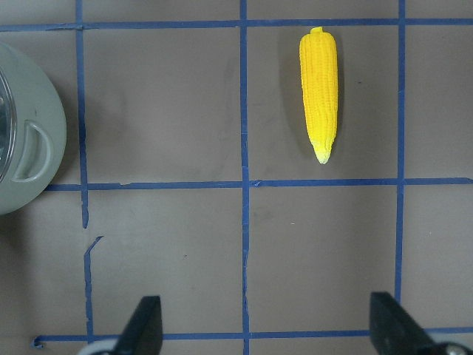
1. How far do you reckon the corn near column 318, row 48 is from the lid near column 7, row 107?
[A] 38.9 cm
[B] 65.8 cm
A
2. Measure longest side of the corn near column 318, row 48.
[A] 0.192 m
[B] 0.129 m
A
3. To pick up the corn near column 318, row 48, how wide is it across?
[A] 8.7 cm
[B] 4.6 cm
B
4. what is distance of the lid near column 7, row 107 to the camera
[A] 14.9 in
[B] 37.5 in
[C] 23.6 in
A
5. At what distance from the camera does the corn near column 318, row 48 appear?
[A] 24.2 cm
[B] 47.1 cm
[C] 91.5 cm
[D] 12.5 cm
B
